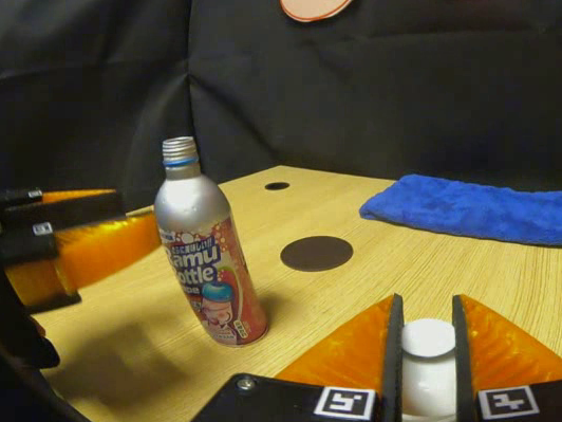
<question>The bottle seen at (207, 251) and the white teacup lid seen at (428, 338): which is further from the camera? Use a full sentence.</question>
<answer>Of the bottle seen at (207, 251) and the white teacup lid seen at (428, 338), the one farther from the camera is the bottle.</answer>
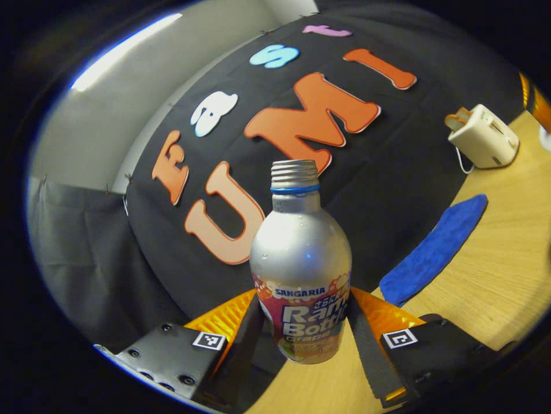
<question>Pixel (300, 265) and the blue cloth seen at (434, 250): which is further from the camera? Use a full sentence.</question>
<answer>Of pixel (300, 265) and the blue cloth seen at (434, 250), the one farther from the camera is the blue cloth seen at (434, 250).</answer>
